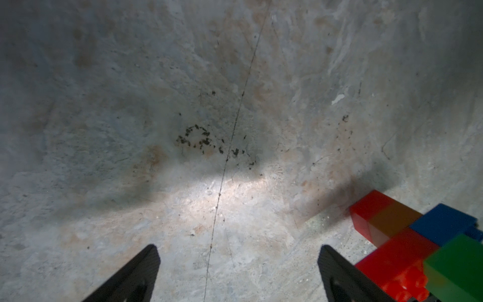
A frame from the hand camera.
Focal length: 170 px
### Report the depth value at the blue brick at [430, 227]. No need to be exact. Use a full sentence.
The scene depth at the blue brick at [430, 227] is 5 in.

### Do you need to move left to be aligned with the blue brick at [430, 227]?
nope

